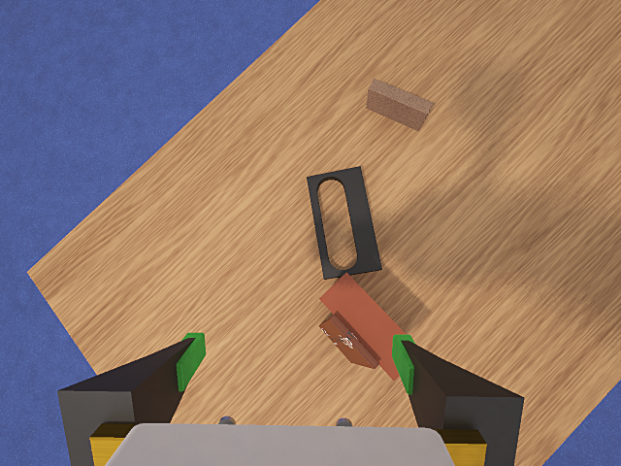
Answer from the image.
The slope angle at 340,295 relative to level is 0 degrees.
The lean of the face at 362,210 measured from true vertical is 90 degrees.
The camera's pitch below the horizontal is 77 degrees.
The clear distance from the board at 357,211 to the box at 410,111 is 0.07 meters.
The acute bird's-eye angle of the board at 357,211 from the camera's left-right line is 81 degrees.
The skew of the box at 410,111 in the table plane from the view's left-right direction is 30 degrees.
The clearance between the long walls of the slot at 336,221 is 0.03 meters.
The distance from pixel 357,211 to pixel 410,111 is 0.12 meters.
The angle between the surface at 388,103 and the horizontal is 89 degrees.
